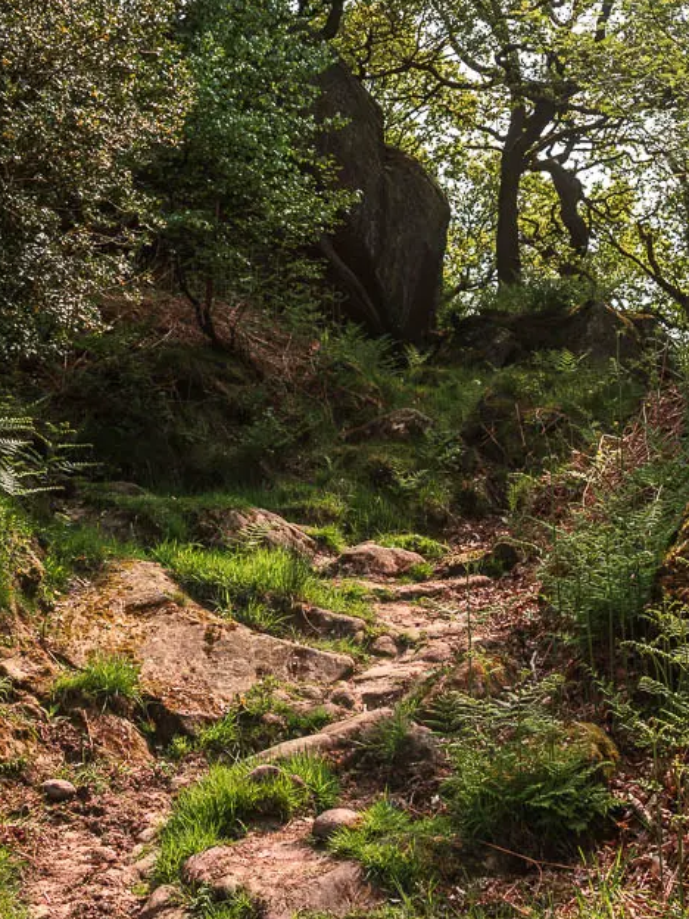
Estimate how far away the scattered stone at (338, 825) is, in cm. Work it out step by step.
Endpoints: (311, 834), (360, 813)
Actual size ≈ 27.6 cm
Size in the image = √((360 - 311)² + (834 - 813)²) = 53 px
Focal length ≈ 920 px
Depth = focal length × actual size / size in the image = 920 × 27.6 / 53 = 479.1 cm
